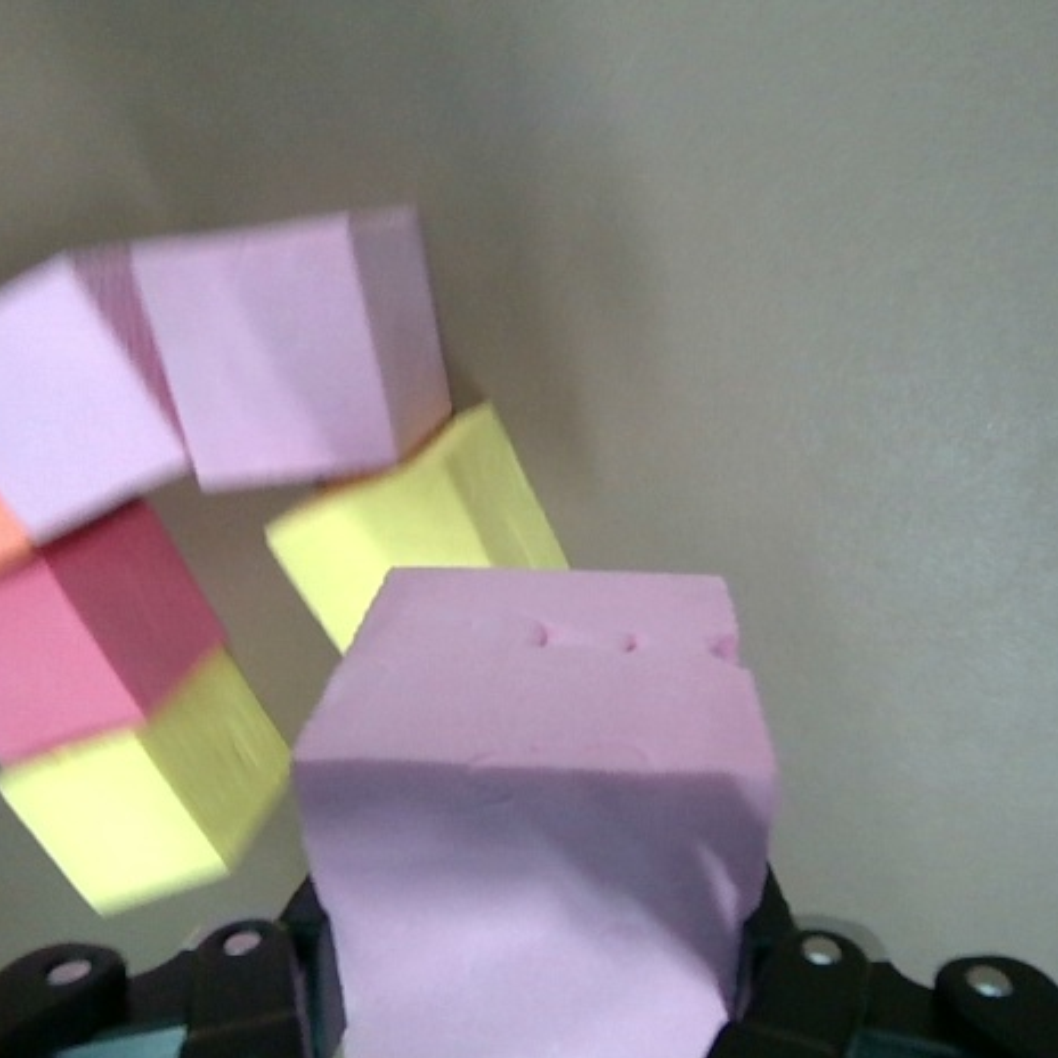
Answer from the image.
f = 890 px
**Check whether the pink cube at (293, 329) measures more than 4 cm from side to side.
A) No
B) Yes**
B

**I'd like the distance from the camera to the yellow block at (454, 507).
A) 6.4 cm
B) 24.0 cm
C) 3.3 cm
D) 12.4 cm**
B

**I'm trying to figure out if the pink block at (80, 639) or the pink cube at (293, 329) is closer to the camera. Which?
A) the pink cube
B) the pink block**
A

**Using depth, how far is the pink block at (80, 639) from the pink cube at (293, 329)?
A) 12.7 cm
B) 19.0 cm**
A

